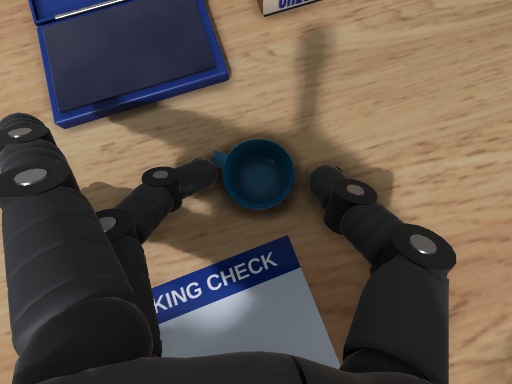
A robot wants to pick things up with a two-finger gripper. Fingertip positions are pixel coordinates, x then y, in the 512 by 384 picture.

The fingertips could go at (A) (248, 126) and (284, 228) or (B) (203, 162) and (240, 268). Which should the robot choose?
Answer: A

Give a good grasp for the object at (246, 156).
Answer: [[197, 180], [311, 176]]

